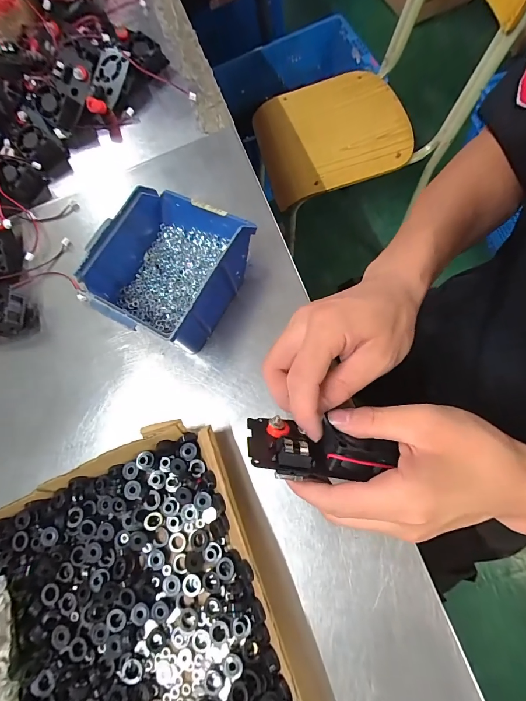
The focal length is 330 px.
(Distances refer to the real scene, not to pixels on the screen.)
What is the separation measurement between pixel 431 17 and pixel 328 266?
110.0 cm

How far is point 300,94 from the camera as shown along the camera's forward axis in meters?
0.894

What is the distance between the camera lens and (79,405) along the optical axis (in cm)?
32.7

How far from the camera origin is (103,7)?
1.734 ft

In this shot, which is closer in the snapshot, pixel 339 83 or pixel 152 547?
pixel 152 547

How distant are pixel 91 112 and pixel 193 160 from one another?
170mm

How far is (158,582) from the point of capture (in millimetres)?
262

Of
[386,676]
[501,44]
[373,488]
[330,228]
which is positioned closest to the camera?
[373,488]

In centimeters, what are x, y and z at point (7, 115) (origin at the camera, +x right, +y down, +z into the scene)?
(-34.0, -31.3, 43.3)

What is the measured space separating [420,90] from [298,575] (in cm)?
168.7

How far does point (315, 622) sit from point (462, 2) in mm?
2118

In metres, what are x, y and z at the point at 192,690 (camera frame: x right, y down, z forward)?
(-0.052, 0.248, 0.237)

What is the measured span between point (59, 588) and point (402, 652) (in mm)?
266

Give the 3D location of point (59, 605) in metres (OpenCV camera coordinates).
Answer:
(-0.163, 0.204, 0.261)

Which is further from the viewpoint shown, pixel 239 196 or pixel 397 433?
pixel 239 196

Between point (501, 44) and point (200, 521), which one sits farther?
point (501, 44)

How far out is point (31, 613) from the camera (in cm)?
25.7

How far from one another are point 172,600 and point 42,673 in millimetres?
107

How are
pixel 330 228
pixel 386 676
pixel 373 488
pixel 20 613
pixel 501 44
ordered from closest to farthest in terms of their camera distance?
1. pixel 373 488
2. pixel 386 676
3. pixel 20 613
4. pixel 501 44
5. pixel 330 228

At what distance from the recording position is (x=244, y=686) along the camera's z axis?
223mm

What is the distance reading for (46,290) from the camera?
1.237ft

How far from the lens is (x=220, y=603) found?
252 mm

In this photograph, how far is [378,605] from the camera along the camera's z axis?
0.789 feet
